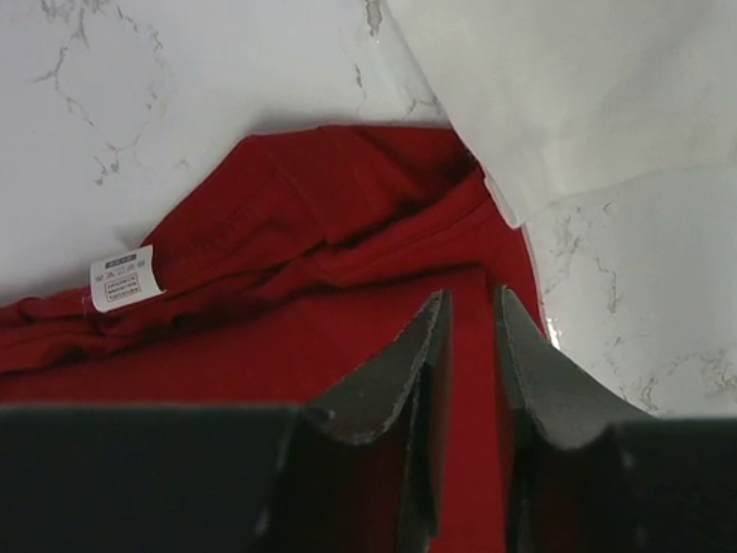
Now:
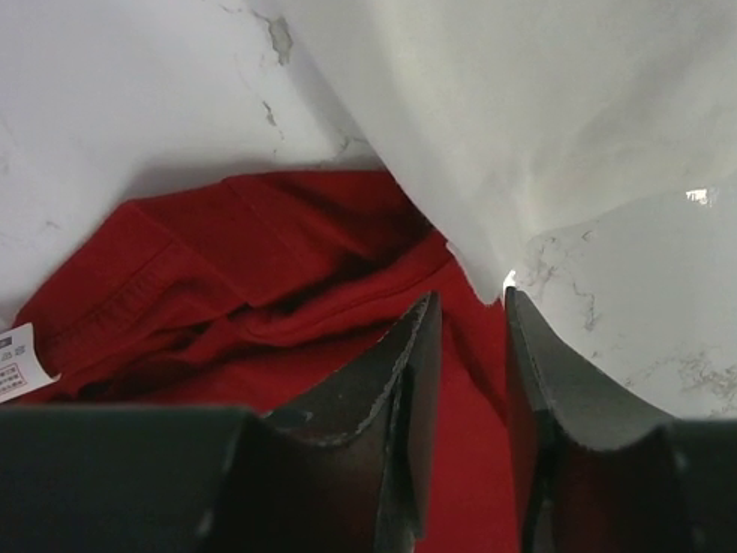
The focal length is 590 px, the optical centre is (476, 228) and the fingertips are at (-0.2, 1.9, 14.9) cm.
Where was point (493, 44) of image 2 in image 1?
[530, 21]
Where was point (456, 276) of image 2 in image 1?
[492, 215]
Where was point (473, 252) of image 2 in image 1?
[508, 196]
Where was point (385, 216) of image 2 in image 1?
[440, 169]
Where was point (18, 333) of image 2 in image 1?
[142, 251]
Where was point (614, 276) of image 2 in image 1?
[634, 253]
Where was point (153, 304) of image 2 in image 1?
[247, 238]
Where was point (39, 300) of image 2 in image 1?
[162, 228]
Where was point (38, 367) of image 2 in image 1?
[152, 280]
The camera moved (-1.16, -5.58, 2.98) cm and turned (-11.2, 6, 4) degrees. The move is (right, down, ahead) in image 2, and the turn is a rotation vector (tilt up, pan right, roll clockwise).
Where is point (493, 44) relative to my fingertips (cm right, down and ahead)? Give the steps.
Match in image 1: (530, 21)
Lens distortion: small
Without the rotation = (530, 21) rotated by (11.2, -6, -4) degrees = (450, -121)
Shift in y = -121 - 44 = -165 px
Pixels from centre = -121 - 228 = -349 px
Depth = (focal length × move down - pixels from centre × move ahead) / shift = (590 × (-5.58) - (-349) × 2.98) / (-165) = (-3292.2 - (-1040.02)) / (-165) = -2252.18 / (-165) = 13.6 cm
Right of the camera = (x - centre x) × depth / focal length = (493 - 476) × 13.6 / 590 = 0.4 cm
Down from the camera = (y - centre y) × depth / focal length = (44 - 228) × 13.6 / 590 = -4.2 cm
Offset = (right, down, depth) - fingertips = (0.4, -4.2, 13.6) - (-0.2, 1.9, 14.9) = (0.6, -6.1, -1.3) cm
Would closing now pinch that exact spot? no
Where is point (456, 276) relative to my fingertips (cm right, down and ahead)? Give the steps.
Match in image 1: (492, 215)
Lens distortion: small
Without the rotation = (492, 215) rotated by (11.2, -6, -4) degrees = (425, 98)
Shift in y = 98 - 276 = -178 px
Pixels from centre = 98 - 228 = -130 px
Depth = (focal length × move down - pixels from centre × move ahead) / shift = (590 × (-5.58) - (-130) × 2.98) / (-178) = (-3292.2 - (-387.4)) / (-178) = -2904.8 / (-178) = 16.3 cm
Right of the camera = (x - centre x) × depth / focal length = (456 - 476) × 16.3 / 590 = -0.6 cm
Down from the camera = (y - centre y) × depth / focal length = (276 - 228) × 16.3 / 590 = 1.3 cm
Offset = (right, down, depth) - fingertips = (-0.6, 1.3, 16.3) - (-0.2, 1.9, 14.9) = (-0.4, -0.6, 1.4) cm
Would closing now pinch that exact spot? maybe
